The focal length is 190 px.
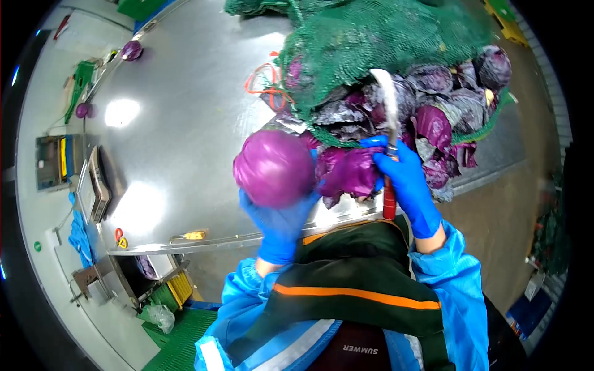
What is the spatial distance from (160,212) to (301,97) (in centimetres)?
69.3

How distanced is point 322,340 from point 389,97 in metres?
0.293

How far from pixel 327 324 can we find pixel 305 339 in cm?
3.5

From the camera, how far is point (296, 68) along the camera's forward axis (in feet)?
1.079

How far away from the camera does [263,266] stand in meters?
0.316

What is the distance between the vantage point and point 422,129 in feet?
0.998

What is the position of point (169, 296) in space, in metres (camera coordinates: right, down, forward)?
(-1.275, 1.151, 1.548)

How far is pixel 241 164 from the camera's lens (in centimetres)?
21.8

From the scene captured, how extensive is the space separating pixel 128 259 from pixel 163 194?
4.301 ft

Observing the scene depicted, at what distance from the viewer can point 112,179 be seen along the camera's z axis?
0.760 m

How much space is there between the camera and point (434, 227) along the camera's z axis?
0.207 m

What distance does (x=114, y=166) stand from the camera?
28.60 inches

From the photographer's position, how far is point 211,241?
1.919 ft

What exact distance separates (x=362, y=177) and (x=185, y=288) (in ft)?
7.626

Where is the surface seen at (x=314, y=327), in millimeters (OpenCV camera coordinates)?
(30, 144, 161)

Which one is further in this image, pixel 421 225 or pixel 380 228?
pixel 380 228

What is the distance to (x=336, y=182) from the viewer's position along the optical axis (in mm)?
250

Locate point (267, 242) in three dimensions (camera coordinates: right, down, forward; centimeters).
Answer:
(-3.1, 8.7, 31.1)

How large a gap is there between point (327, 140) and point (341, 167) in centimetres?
14.2
